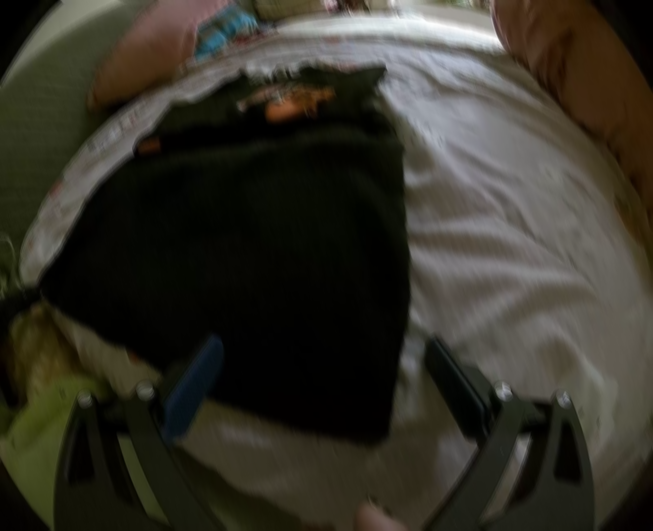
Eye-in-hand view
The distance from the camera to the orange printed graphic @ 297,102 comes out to 236 millimetres.
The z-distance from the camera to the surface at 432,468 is 81 millimetres.
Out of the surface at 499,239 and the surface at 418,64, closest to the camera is the surface at 499,239.
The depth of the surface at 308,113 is 225 millimetres.
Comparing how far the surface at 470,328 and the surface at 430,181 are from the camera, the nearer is the surface at 470,328.
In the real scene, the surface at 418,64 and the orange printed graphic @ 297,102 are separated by 273 millimetres, point to point.
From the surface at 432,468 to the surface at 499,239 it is 136 millimetres.
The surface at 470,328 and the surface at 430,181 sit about 104 millimetres from each other.
